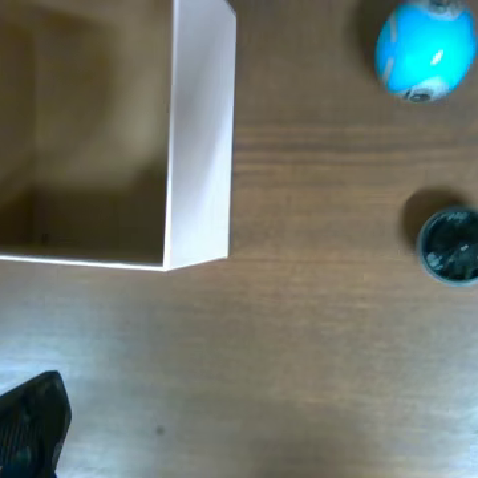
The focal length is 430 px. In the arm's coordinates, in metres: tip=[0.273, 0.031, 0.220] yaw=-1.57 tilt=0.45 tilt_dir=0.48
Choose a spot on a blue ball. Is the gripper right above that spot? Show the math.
Blue ball: at (428, 44)
Going straight down, the gripper lands at: (345, 275)
Offset right in the image ≈ 0.051 m
Offset up in the image ≈ 0.143 m
Image right, in the arm's axes = (cos(yaw), sin(yaw)) = (cos(-1.57), sin(-1.57)) = (0.001, -1.000)
Image up, in the arm's axes = (-sin(yaw), cos(yaw)) = (1.000, 0.001)
Move = offset right · image right + offset up · image up = 0.051 · (0.001, -1.000) + 0.143 · (1.000, 0.001) = (0.143, -0.051) m
New position = tip + move = (0.273, 0.031) + (0.143, -0.051) = (0.416, -0.020) m
Length of the move = √(0.143² + (-0.051)²) = 0.152 m
Lined up (within 0.02 m)? 0.152 ≥ 0.02, so no
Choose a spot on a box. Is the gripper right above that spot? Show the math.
Box: at (73, 90)
Going straight down, the gripper lands at: (345, 275)
Offset right in the image ≈ -0.230 m
Offset up in the image ≈ 0.152 m
Image right, in the arm's axes = (cos(yaw), sin(yaw)) = (cos(-1.57), sin(-1.57)) = (0.001, -1.000)
Image up, in the arm's axes = (-sin(yaw), cos(yaw)) = (1.000, 0.001)
Move = offset right · image right + offset up · image up = -0.230 · (0.001, -1.000) + 0.152 · (1.000, 0.001) = (0.152, 0.230) m
New position = tip + move = (0.273, 0.031) + (0.152, 0.230) = (0.425, 0.261) m
Length of the move = √(0.152² + 0.230²) = 0.276 m
Lined up (within 0.02 m)? 0.276 ≥ 0.02, so no
